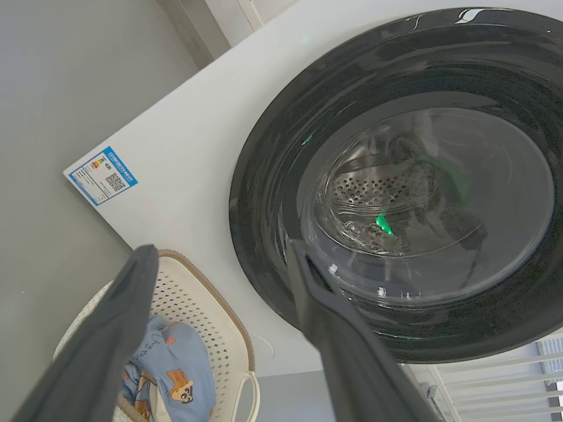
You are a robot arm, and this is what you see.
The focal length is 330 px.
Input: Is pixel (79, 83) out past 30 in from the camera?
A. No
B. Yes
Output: A
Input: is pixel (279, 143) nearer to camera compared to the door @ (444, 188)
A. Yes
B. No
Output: A
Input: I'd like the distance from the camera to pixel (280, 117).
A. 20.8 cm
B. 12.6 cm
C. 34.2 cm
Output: C
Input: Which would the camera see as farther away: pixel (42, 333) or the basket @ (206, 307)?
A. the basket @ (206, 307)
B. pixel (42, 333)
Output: A
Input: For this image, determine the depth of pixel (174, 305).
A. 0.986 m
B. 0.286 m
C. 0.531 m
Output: C
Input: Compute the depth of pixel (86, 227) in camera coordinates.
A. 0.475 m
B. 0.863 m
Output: A
